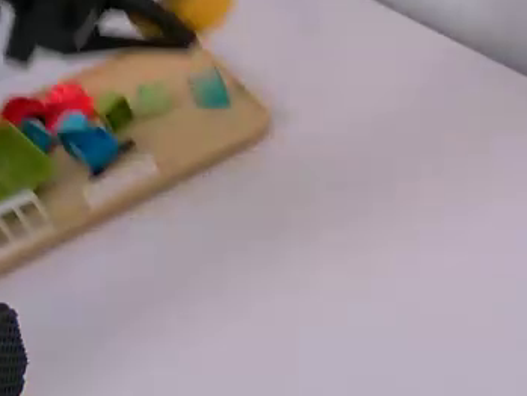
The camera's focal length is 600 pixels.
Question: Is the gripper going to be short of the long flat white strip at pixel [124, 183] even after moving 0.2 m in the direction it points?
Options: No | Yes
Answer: Yes

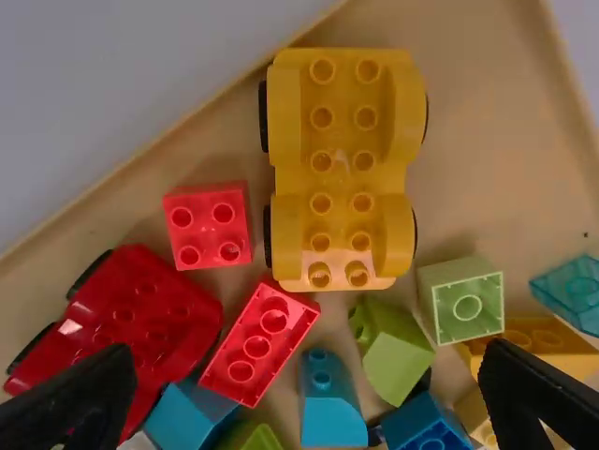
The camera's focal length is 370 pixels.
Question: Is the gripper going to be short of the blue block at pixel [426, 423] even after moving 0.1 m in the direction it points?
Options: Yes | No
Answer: No

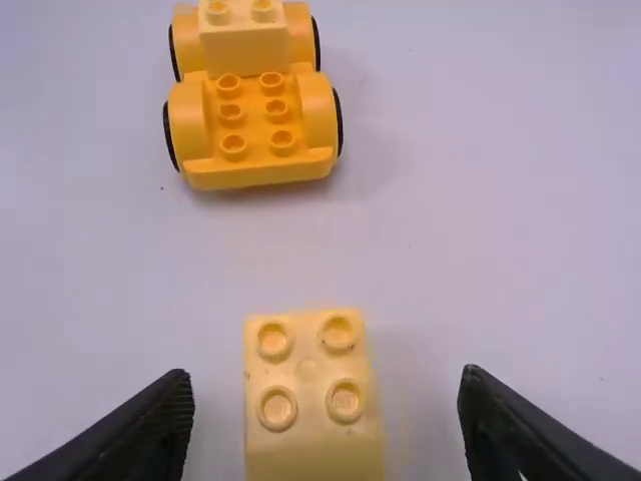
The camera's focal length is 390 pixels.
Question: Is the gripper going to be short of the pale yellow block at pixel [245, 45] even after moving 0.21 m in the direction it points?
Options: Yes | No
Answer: No

